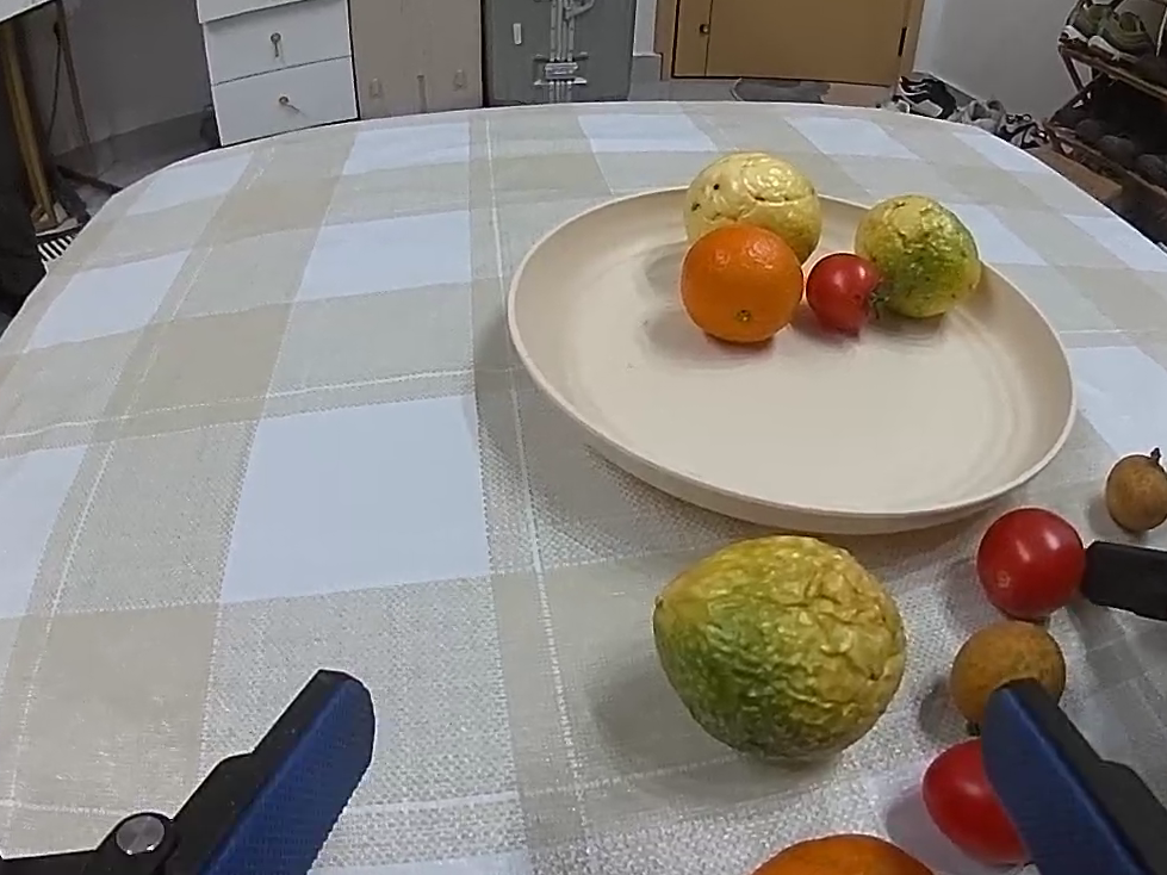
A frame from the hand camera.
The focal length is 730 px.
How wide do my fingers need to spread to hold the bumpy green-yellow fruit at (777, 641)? 44mm
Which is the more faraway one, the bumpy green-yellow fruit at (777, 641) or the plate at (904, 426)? the plate
